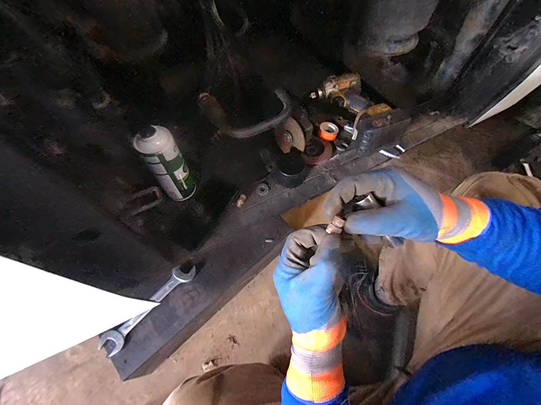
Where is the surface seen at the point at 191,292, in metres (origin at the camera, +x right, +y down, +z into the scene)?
(-0.203, 0.231, 0.645)

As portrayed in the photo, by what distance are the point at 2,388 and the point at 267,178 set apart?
86.0 cm

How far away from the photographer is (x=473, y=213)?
27.7 cm

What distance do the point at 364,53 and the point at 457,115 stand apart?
0.320 meters

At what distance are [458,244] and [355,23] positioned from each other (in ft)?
2.240

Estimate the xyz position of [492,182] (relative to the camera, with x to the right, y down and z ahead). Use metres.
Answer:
(0.365, -0.033, 0.412)

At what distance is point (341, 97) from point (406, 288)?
1.600 feet

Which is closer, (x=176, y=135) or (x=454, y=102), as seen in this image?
(x=176, y=135)

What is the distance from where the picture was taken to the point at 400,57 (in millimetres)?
721

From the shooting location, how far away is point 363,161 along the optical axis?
0.586 metres

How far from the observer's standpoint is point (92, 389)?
648mm

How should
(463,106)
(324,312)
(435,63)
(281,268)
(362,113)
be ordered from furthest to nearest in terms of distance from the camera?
(435,63)
(463,106)
(362,113)
(281,268)
(324,312)

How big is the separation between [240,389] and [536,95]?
57.41 inches

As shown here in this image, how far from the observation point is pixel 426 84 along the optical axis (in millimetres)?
742

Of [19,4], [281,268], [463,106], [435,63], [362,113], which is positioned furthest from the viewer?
[435,63]

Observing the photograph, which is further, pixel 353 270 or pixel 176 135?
pixel 353 270

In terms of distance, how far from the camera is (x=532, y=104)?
1.046 m

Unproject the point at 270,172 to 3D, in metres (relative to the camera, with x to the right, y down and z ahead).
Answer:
(0.000, -0.070, 0.576)

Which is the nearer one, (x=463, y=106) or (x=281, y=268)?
(x=281, y=268)

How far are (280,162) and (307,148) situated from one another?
72 millimetres

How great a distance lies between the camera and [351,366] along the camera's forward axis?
0.710m

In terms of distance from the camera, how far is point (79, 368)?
0.666m

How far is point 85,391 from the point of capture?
64.9 centimetres
